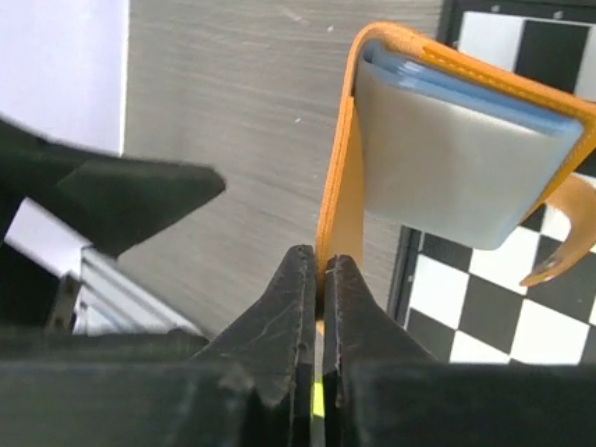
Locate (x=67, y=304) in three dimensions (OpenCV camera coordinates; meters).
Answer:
(-0.105, 0.037, 0.285)

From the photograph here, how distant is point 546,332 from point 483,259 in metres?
0.051

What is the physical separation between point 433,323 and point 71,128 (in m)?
0.495

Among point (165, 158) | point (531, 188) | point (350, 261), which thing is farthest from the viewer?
point (165, 158)

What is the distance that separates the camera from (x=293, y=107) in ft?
1.517

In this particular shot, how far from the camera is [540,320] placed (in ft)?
1.029

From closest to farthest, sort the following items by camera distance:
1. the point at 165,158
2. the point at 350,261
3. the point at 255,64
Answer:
the point at 350,261
the point at 255,64
the point at 165,158

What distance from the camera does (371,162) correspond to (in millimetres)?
187

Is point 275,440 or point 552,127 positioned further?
point 552,127

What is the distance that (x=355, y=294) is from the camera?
113mm

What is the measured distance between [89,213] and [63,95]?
1.437 feet

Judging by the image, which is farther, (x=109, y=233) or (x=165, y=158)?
(x=165, y=158)

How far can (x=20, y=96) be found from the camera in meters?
0.639

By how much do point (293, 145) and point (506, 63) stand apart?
196mm

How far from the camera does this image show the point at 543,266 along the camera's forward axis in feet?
0.983

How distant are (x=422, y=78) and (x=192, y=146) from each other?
435 mm

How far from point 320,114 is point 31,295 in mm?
242

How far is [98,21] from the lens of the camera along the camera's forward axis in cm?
66.4

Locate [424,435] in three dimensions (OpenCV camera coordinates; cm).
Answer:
(0.7, 1.1, 3.2)

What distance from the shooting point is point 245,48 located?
49.5 cm

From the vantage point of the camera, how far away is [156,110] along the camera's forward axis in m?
0.606

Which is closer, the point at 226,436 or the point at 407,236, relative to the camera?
the point at 226,436

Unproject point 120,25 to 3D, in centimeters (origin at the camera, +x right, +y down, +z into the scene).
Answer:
(-18.7, -20.9, 63.9)
